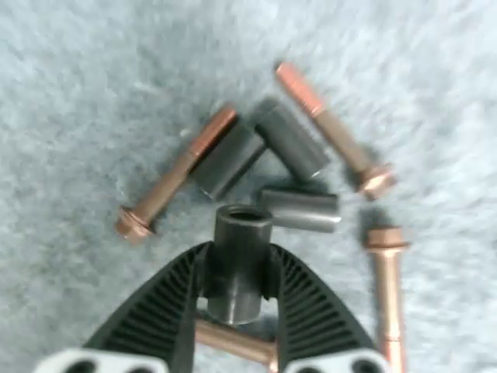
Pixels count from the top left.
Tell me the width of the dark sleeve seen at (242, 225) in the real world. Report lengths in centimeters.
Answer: 2.0 centimeters
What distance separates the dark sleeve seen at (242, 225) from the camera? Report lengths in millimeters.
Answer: 112 millimeters
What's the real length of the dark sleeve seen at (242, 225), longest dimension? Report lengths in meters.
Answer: 0.040 meters
